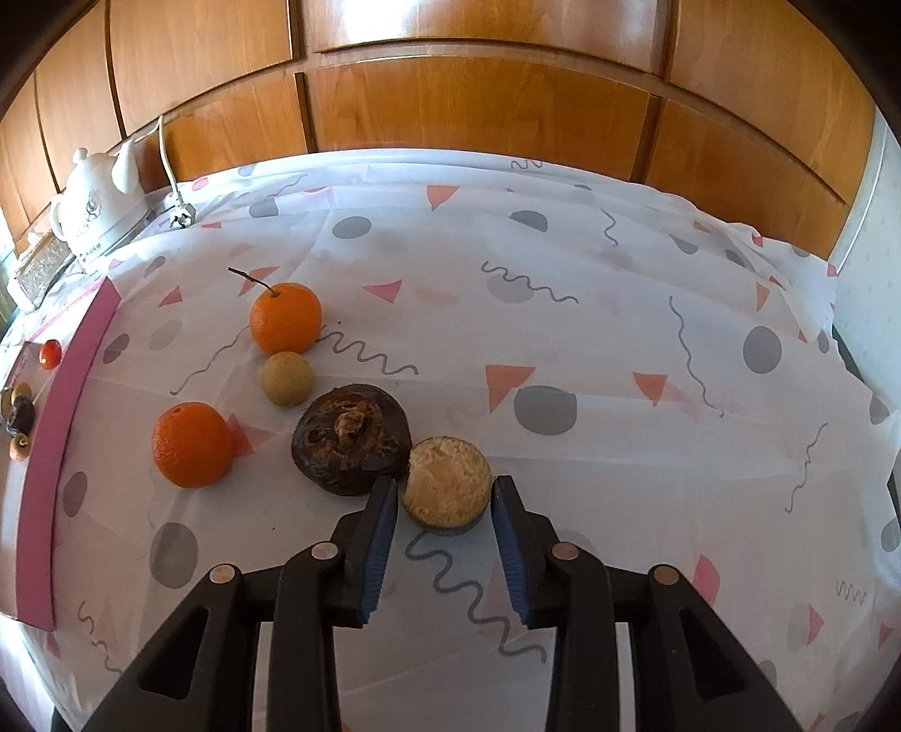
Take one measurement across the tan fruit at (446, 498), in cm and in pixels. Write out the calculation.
Real size ≈ 3.3 cm
Endpoints: (440, 531), (457, 438)
Size in the image = √((457 − 440)² + (531 − 438)²) = 95 px
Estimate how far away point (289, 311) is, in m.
0.16
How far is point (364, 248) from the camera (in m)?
0.23
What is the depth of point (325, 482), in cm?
11.9
